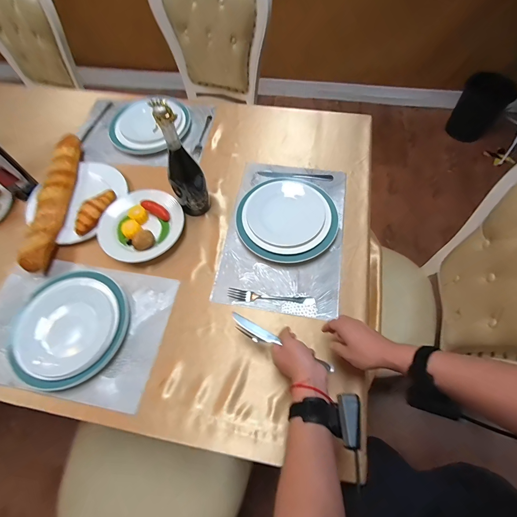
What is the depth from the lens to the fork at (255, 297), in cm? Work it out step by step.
Edge pixels: (227, 289), (310, 299)
True size parallel to the image plane ≈ 19.7 cm
Apparent size = sqrt((310 - 227)^2 + (299 - 289)^2) = 84 px
Focal length ≈ 290 px
Distance = focal length * true size / apparent size = 290 * 19.7 / 84 = 68.0 cm
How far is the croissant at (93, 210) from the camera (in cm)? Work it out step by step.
Edge pixels: (110, 190), (77, 235)
True size parallel to the image plane ≈ 15.2 cm
Apparent size = sqrt((110 - 77)^2 + (235 - 190)^2) = 56 px
Distance = focal length * true size / apparent size = 290 * 15.2 / 56 = 78.7 cm
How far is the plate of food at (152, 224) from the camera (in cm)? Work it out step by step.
Edge pixels: (97, 226), (183, 226)
True size parallel to the image plane ≈ 23.1 cm
Apparent size = 183 - 97 = 86 px
Distance = focal length * true size / apparent size = 290 * 23.1 / 86 = 77.9 cm
